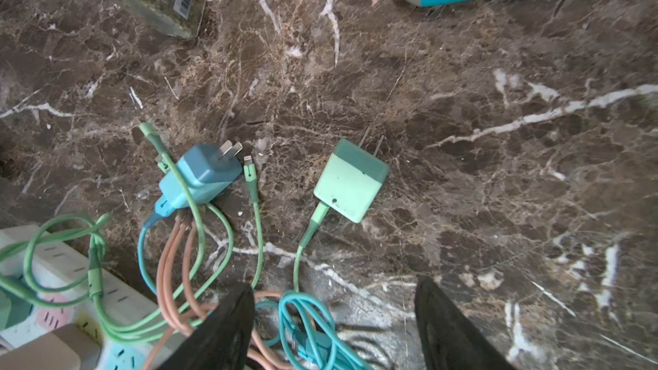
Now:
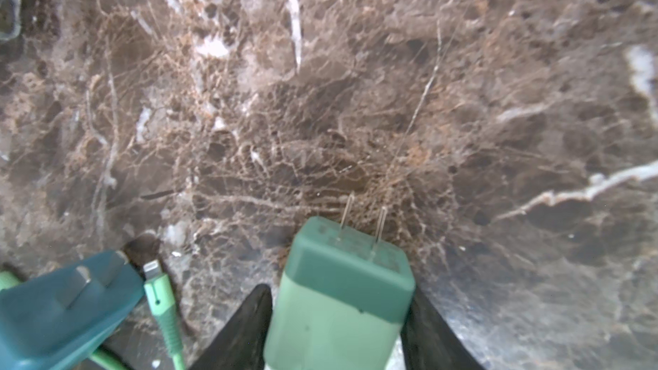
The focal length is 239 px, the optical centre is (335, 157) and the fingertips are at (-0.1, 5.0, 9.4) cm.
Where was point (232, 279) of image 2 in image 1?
[288, 169]
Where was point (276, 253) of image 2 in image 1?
[312, 157]
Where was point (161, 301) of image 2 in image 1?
[251, 175]
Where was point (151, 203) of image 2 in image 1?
[251, 127]
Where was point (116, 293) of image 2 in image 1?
[232, 164]
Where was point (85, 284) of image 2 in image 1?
[223, 154]
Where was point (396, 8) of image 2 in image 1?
[386, 41]
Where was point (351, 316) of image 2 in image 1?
[359, 174]
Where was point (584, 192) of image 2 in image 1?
[470, 137]
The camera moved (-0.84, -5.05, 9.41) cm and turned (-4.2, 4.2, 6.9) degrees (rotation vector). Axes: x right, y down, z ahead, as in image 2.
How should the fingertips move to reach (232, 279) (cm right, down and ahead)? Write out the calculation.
Match in image 1: (288, 169)
Lens distortion: small
Corrected for the turn = (288, 169) rotated by (4.2, -4.2, -6.9) degrees = (270, 158)
Parallax in y = 158 − 279 = -121 px
Pixels from centre = 158 − 157 = 1 px
Depth = (focal length × move down − pixels from centre × move ahead) ÷ parallax = (239 × (-5.05) − 1 × 9.41) ÷ (-121) = (-1206.95 − 9.41) ÷ (-121) = -1216.36 ÷ (-121) = 10.1 cm
Right of the camera ≈ -4.3 cm
Down from the camera ≈ 4.8 cm
Offset = (right, down, depth) − fingertips = (-4.3, 4.8, 10.1) − (-0.1, 5.0, 9.4) = (-4.2, -0.2, 0.7) cm
Between the fingers? maybe
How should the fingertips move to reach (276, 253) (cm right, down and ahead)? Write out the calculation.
Match in image 1: (312, 157)
Lens distortion: small
Corrected for the turn = (312, 157) rotated by (4.2, -4.2, -6.9) degrees = (293, 143)
Parallax in y = 143 − 253 = -110 px
Pixels from centre = 143 − 157 = -14 px
Depth = (focal length × move down − pixels from centre × move ahead) ÷ parallax = (239 × (-5.05) − (-14) × 9.41) ÷ (-110) = (-1206.95 − (-131.74)) ÷ (-110) = -1075.21 ÷ (-110) = 9.8 cm
Right of the camera ≈ -2.4 cm
Down from the camera ≈ 3.7 cm
Offset = (right, down, depth) − fingertips = (-2.4, 3.7, 9.8) − (-0.1, 5.0, 9.4) = (-2.3, -1.3, 0.4) cm
Between the fingers? maybe
